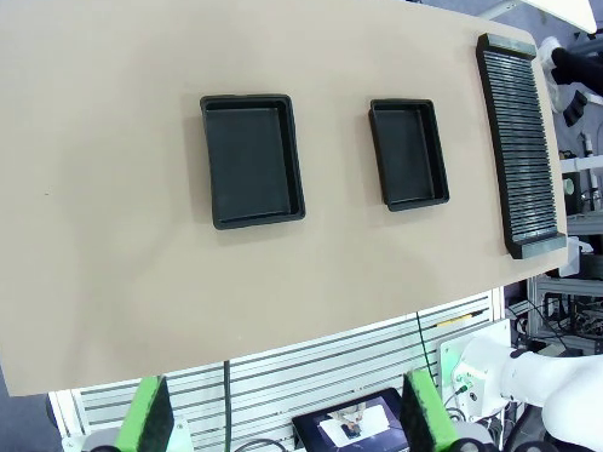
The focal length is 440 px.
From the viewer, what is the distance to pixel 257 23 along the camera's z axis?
0.654 metres

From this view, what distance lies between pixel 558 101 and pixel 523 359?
2.176 m

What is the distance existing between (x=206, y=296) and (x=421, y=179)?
432 millimetres

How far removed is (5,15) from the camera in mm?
493

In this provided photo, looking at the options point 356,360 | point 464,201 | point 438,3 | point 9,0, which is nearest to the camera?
point 9,0

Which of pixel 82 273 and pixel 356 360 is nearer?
pixel 82 273

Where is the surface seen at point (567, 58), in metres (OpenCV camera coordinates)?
(1.515, -0.967, 2.038)

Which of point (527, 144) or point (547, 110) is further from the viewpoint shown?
point (547, 110)

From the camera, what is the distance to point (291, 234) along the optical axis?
2.190 feet

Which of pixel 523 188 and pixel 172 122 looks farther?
pixel 523 188

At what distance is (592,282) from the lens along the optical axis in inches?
66.14

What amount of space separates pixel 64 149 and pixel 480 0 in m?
2.446

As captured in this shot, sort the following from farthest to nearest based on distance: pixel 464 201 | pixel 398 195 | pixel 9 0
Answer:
pixel 464 201 → pixel 398 195 → pixel 9 0

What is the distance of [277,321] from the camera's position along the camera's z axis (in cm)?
65.5

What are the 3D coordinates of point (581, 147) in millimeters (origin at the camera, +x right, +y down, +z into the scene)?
(1935, -564, 2549)

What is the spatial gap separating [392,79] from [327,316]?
43.6 cm

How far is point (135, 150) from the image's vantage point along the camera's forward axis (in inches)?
22.71

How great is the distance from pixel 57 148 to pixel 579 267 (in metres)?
2.379

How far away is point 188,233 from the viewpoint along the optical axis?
605 millimetres

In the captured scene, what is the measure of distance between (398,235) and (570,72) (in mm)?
2078

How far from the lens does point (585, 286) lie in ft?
5.613

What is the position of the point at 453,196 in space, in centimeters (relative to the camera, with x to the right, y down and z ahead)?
(29.1, -5.8, 80.2)

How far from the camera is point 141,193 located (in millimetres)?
580
